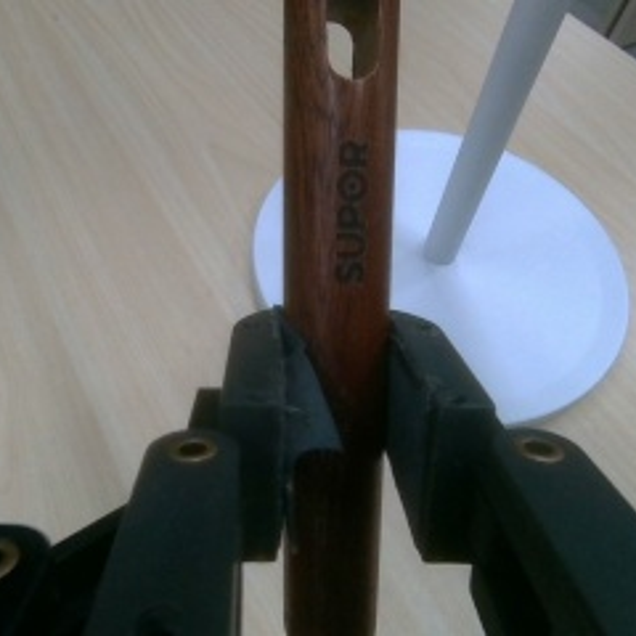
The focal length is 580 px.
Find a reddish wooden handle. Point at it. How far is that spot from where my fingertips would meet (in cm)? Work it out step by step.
Where the fingertips would meet: at (322, 351), depth: about 11.2 cm
Reddish wooden handle: at (337, 107), depth: about 8.4 cm
Forward = object depth - fingertip depth = 8.4 - 11.2 = -2.8 cm
Right of the fingertips: about 0.0 cm
Down from the fingertips: about -3.7 cm
Distance = sqrt(forward^2 + right^2 + down^2) = sqrt((-2.8)^2 + 0.0^2 + (-3.7)^2) = 4.6 cm
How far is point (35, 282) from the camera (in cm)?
31.1
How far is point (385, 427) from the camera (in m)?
0.093
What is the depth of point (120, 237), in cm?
33.1
